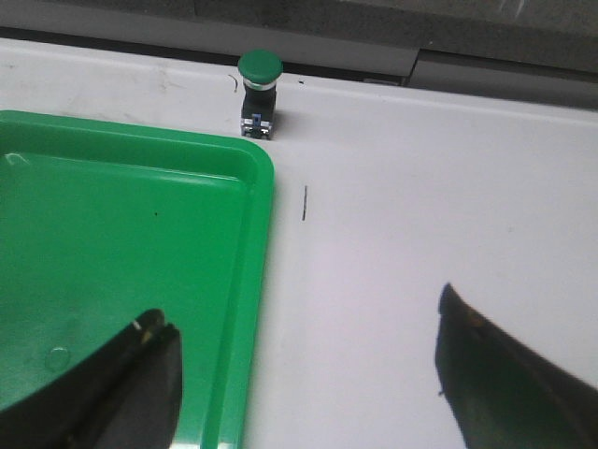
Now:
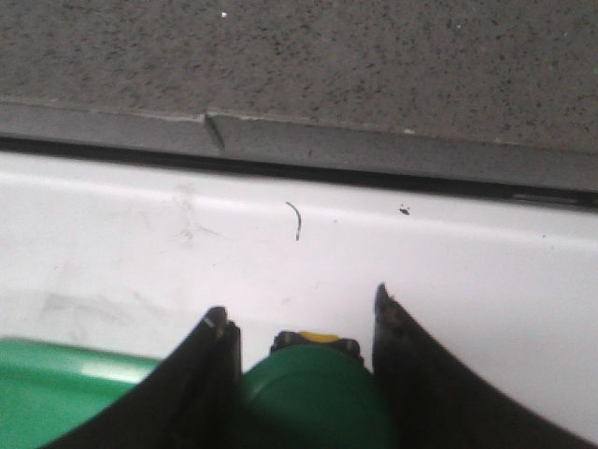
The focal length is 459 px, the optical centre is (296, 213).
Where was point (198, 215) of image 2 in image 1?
[169, 78]
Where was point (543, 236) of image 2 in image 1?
[380, 96]
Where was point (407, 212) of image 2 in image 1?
[303, 83]
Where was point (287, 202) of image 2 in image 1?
[229, 74]
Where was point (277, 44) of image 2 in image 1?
out of view
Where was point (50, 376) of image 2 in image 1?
[73, 132]
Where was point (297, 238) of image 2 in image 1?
[235, 92]
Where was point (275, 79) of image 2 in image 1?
out of view
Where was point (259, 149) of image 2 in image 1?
[215, 15]
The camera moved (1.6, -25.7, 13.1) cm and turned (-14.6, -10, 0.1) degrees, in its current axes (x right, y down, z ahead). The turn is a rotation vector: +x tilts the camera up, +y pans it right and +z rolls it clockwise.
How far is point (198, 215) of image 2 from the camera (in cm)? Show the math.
Same point in image 1: (169, 78)
Lens distortion: small
Without the rotation = (169, 78) rotated by (14.6, 10, -0.1) degrees = (243, -55)
Shift in y = -55 - 215 = -270 px
Pixels from centre = -55 - 213 = -268 px
Depth = (focal length × move down - pixels from centre × move ahead) / shift = (459 × (-25.7) - (-268) × 13.1) / (-270) = (-11796.3 - (-3510.8)) / (-270) = -8285.5 / (-270) = 30.7 cm
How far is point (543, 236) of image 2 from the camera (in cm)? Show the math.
Same point in image 1: (380, 96)
Lens distortion: small
Without the rotation = (380, 96) rotated by (14.6, 10, -0.1) degrees = (481, -51)
Shift in y = -51 - 236 = -287 px
Pixels from centre = -51 - 213 = -264 px
Depth = (focal length × move down - pixels from centre × move ahead) / shift = (459 × (-25.7) - (-264) × 13.1) / (-287) = (-11796.3 - (-3458.4)) / (-287) = -8337.9 / (-287) = 29.1 cm
